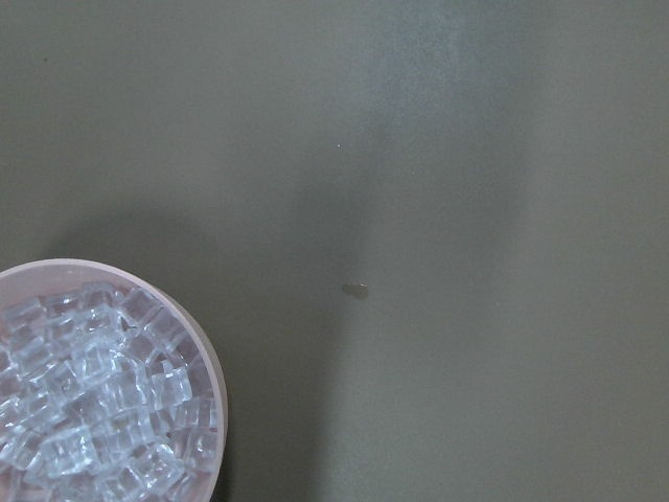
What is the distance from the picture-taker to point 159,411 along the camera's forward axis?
0.324 m

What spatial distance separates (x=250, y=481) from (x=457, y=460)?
160 mm

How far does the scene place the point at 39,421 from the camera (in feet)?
1.055

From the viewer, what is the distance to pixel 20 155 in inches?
15.80

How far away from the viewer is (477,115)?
1.270 ft

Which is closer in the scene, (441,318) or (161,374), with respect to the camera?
(161,374)

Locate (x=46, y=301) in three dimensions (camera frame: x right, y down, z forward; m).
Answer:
(-0.202, 0.037, 0.337)

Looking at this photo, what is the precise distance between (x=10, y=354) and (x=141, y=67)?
243 mm

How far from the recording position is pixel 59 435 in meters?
0.319

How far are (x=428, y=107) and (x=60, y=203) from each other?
311mm

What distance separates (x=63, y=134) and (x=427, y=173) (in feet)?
0.992

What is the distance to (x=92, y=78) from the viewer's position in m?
0.404

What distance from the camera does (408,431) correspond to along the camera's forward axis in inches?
14.57

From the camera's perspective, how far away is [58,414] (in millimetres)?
321

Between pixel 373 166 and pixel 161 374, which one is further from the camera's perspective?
pixel 373 166

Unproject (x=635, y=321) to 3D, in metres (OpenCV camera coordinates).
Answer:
(0.231, 0.056, 0.369)

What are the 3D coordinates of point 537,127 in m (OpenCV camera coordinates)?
(0.162, -0.097, 0.384)

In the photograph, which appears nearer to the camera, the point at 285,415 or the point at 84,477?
the point at 84,477

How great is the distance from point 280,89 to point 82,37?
0.177 metres

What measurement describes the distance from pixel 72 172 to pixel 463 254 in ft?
1.068

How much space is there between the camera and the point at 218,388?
287 mm
